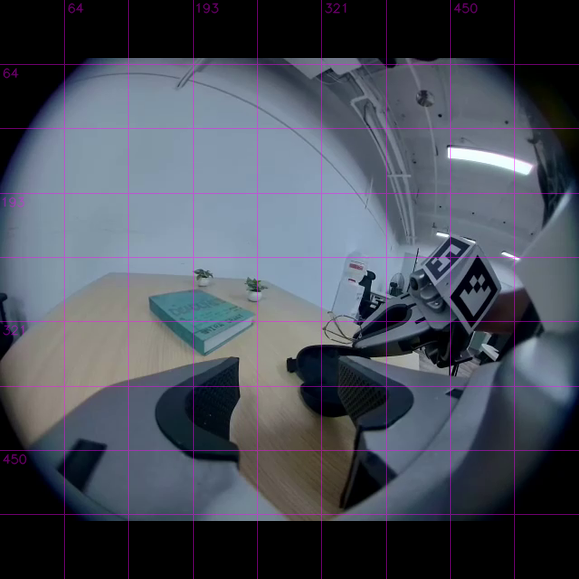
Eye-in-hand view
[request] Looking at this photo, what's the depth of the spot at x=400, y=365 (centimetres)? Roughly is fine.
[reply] Around 29 cm
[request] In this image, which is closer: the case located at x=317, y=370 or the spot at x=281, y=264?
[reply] The case located at x=317, y=370
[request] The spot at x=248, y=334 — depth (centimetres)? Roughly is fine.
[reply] Around 32 cm
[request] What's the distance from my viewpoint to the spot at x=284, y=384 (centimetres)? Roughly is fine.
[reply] Around 20 cm
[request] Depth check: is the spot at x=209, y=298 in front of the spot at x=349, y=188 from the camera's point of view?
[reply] Yes
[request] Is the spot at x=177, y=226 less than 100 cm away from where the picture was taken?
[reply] Yes
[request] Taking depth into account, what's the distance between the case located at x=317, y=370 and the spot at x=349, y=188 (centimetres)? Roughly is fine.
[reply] Around 220 cm
